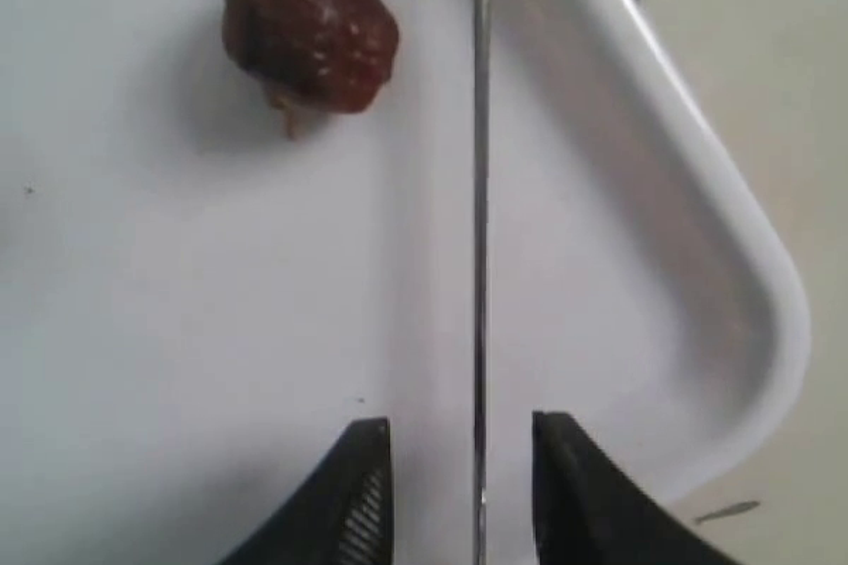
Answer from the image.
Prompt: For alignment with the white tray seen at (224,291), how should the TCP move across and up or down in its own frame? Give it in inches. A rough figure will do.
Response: 2 in to the left; 1 in up

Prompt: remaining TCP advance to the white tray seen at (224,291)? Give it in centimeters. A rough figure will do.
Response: 2 cm

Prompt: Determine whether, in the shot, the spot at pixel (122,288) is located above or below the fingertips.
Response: above

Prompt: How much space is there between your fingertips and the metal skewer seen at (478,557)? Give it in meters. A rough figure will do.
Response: 0.04 m

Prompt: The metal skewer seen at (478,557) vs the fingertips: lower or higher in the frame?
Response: lower

